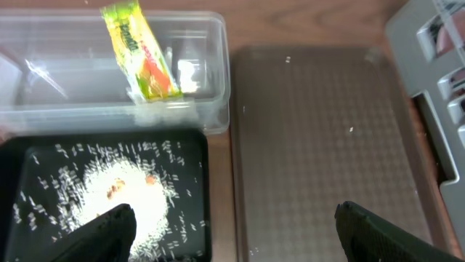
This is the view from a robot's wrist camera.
> Which way should I jog the tool to line it up with the black tray near column 19, row 168, left or right? Reply in plain English.
Left, as far as I can tell.
> Aligning with the snack wrapper. Lateral correction? Vertical correction? Reply in plain English.
Just 4.8 inches to the left and 1.2 inches up.
> Given the gripper's current pointing direction, how far ahead of the fingertips is the black tray near column 19, row 168? Reply in plain English.
7.7 inches more.
> If we only count the gripper's forward direction, how far is the snack wrapper from the fingertips? Reply in plain English.
That'd be 9.6 inches.
